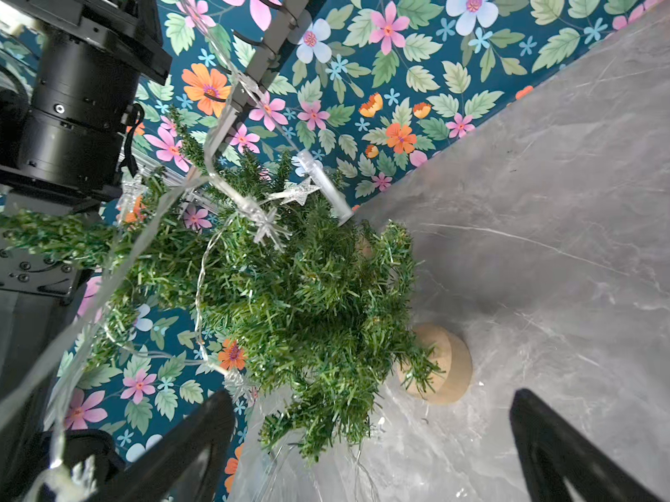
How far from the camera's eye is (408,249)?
0.900 feet

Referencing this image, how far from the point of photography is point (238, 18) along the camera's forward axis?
535mm

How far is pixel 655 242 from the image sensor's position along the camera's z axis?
258 millimetres

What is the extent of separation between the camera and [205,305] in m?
0.226

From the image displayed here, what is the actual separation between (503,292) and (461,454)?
0.652ft

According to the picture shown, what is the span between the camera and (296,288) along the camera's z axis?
0.233 meters

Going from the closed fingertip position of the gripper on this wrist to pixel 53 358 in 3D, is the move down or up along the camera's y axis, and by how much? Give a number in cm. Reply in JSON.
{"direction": "down", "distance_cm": 3.2}

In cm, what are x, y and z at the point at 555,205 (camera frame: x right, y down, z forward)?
(30.8, -6.0, 36.1)

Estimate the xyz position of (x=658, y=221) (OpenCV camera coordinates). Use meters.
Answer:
(0.345, -0.029, 0.263)

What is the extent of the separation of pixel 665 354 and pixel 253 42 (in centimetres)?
72.5

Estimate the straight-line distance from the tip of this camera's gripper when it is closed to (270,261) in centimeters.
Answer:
15.2

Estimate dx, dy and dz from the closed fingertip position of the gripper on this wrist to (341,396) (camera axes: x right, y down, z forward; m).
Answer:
(-0.005, 0.063, 0.138)

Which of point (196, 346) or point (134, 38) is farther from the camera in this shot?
point (196, 346)

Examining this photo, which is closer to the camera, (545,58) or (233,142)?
(545,58)

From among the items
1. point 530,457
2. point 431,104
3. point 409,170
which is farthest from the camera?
point 409,170

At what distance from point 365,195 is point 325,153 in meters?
0.170

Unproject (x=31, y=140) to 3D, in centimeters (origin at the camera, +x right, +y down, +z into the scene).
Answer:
(-22.8, -7.8, 23.8)

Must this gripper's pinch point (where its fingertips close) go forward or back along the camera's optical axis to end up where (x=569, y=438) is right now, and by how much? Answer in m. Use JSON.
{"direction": "back", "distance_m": 0.031}

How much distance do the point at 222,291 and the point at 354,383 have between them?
0.407ft

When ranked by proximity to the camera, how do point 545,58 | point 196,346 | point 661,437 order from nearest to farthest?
point 661,437 < point 545,58 < point 196,346

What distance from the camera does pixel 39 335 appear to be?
25.0cm

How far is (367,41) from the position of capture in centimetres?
51.1

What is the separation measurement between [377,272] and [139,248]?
0.598 feet

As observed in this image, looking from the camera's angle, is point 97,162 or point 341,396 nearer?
point 341,396

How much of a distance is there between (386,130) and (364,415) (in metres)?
0.574

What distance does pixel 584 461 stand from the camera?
0.191ft

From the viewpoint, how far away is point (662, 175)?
275mm
